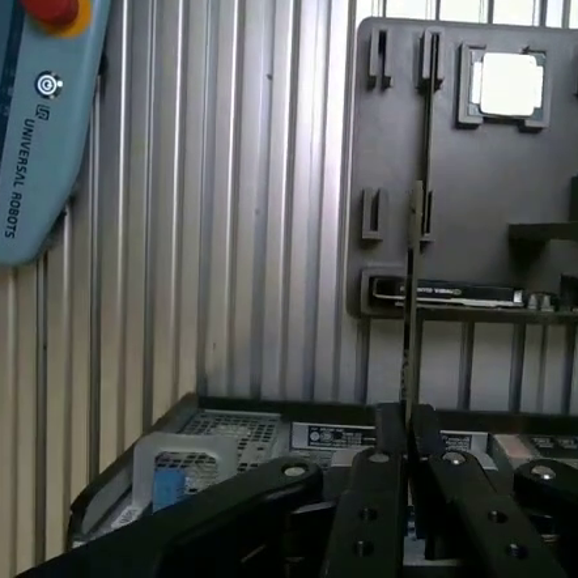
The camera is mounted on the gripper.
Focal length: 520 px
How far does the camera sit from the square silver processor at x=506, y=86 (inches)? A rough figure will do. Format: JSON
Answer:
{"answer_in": 14}
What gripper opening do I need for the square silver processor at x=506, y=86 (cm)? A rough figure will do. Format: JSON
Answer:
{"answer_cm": 5}
